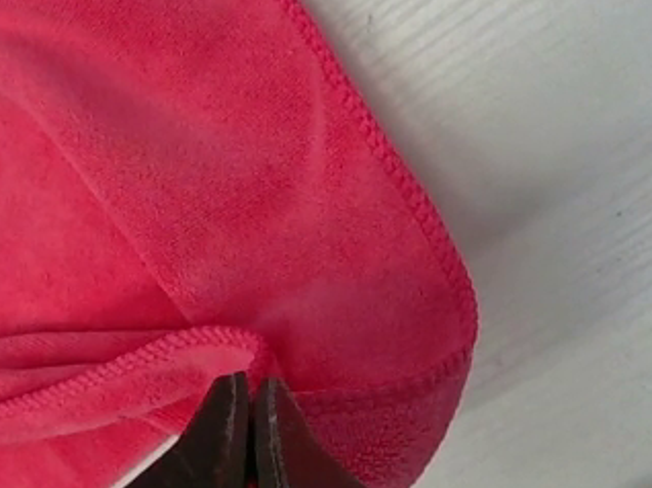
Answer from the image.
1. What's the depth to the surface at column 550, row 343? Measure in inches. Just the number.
9.0
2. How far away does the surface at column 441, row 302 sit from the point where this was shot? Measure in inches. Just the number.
9.0
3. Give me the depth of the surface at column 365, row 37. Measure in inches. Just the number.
8.7
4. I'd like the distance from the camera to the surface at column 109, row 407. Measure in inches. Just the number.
10.0
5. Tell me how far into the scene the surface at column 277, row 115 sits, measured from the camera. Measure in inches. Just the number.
9.0
